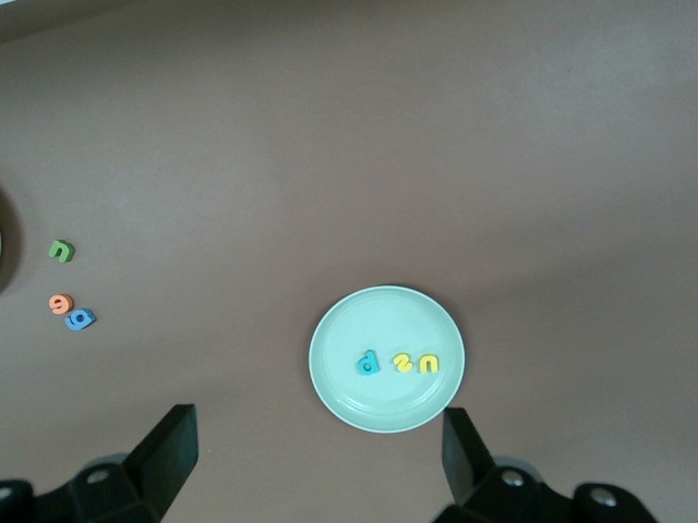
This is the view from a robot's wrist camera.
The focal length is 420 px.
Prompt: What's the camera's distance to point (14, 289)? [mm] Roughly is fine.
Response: 560

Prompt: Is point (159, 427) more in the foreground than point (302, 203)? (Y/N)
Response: Y.

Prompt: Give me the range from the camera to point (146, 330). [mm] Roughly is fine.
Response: 565

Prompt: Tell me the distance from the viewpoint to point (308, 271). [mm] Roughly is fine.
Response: 546

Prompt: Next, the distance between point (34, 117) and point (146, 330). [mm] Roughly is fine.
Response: 303

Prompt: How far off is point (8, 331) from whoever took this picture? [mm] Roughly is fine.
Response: 570

